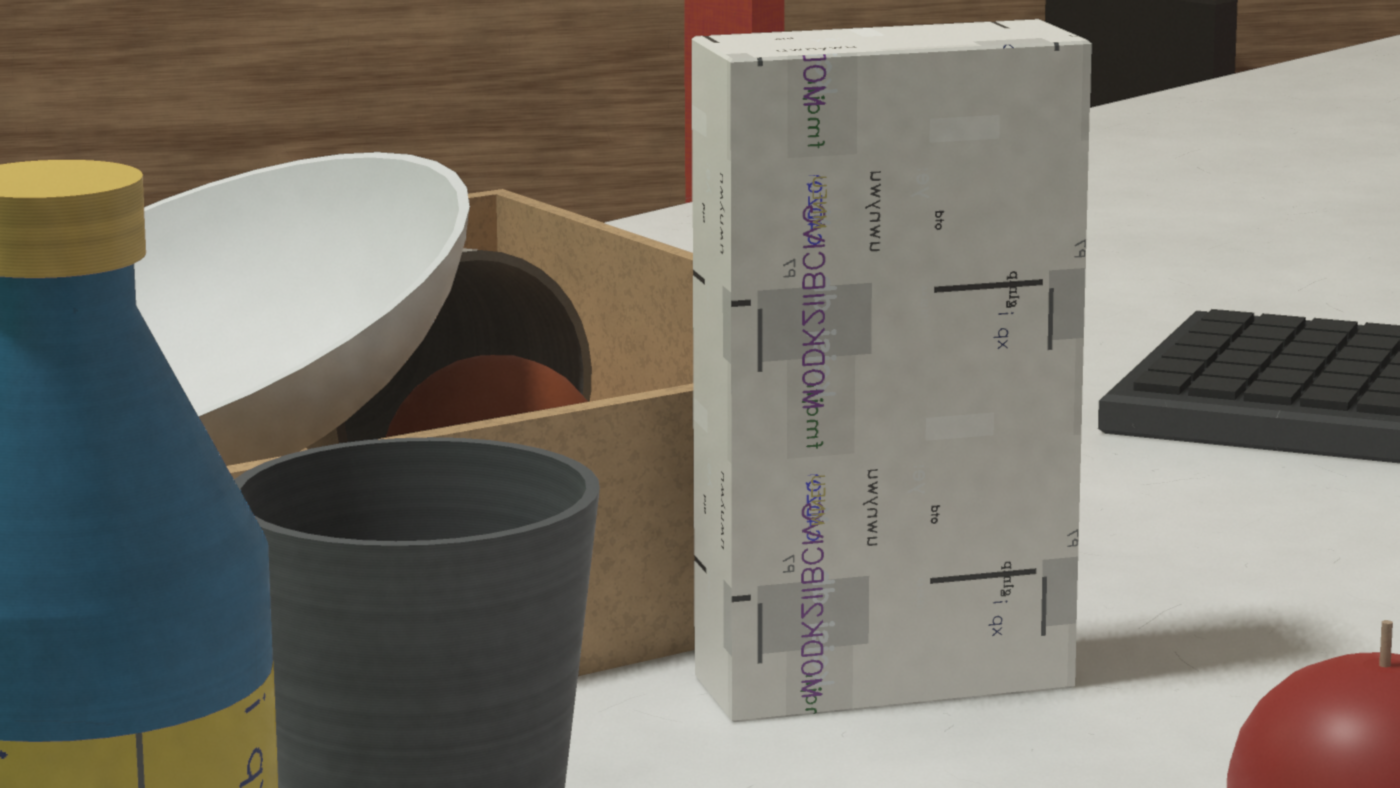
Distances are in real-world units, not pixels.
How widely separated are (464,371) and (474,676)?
262 mm

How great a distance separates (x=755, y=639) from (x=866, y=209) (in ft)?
0.38

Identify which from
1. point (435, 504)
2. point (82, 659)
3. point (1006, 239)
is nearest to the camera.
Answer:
point (82, 659)

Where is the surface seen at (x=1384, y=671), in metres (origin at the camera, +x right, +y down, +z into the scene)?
(0.151, 0.061, 0.763)

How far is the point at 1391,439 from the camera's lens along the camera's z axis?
1.14 m

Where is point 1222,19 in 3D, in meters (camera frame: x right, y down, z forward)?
(0.582, -0.417, 3.858)

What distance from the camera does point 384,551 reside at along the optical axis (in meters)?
0.73

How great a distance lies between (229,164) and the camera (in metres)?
3.85

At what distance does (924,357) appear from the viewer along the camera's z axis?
0.90m

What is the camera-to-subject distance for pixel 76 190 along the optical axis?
55.0cm

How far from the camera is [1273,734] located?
76.1cm

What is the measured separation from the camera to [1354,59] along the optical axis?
6.198ft

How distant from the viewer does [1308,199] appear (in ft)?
5.05

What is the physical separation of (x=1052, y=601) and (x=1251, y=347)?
1.044 ft

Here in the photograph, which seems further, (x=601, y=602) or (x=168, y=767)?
(x=601, y=602)

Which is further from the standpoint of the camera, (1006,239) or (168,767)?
(1006,239)

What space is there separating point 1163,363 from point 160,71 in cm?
274.2

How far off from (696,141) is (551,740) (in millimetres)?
199

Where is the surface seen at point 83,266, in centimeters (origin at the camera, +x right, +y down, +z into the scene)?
(-9.8, -2.0, 55.0)

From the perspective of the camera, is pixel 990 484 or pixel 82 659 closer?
pixel 82 659

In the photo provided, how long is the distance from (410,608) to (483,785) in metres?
0.05

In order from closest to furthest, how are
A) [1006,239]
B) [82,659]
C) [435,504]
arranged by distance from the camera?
[82,659] → [435,504] → [1006,239]

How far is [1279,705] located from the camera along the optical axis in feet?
2.51
